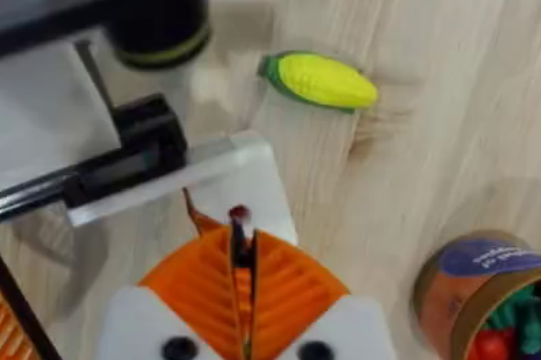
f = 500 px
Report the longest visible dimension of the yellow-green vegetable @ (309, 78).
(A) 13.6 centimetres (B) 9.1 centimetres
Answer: (B)
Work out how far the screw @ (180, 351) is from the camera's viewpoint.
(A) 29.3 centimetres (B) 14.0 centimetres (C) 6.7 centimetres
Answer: (B)
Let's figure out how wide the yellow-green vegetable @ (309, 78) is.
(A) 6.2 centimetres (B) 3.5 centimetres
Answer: (B)
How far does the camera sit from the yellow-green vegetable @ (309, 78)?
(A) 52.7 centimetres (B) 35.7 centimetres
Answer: (B)
